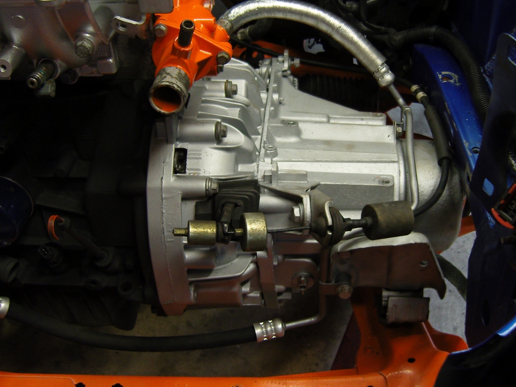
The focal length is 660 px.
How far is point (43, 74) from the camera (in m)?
0.68
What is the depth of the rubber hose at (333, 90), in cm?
112.0
